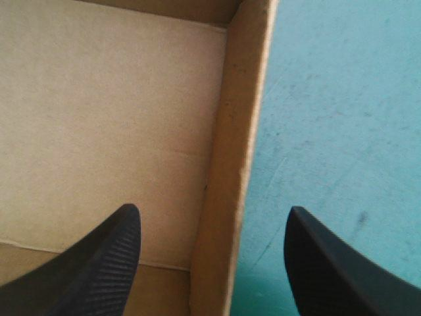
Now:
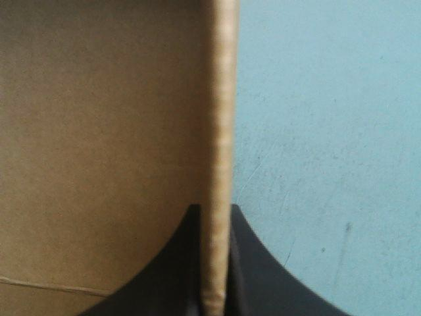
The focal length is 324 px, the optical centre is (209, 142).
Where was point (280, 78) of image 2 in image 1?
out of view
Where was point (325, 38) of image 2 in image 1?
out of view
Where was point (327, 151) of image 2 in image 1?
[357, 103]
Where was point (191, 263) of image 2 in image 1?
on the gripper
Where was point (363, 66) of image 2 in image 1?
out of view
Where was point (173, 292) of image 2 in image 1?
on the gripper
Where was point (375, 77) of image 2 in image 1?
out of view
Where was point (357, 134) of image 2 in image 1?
[411, 81]
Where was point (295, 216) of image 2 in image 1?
[289, 194]
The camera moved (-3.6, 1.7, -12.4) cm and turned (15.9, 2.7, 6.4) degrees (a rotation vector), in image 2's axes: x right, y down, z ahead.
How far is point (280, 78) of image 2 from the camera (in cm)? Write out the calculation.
Same point in image 1: out of view, so can't triangulate
Depth by eye ~ 38.2 cm
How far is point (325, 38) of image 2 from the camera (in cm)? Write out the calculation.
Same point in image 1: out of view, so can't triangulate
Depth by eye ~ 39.8 cm
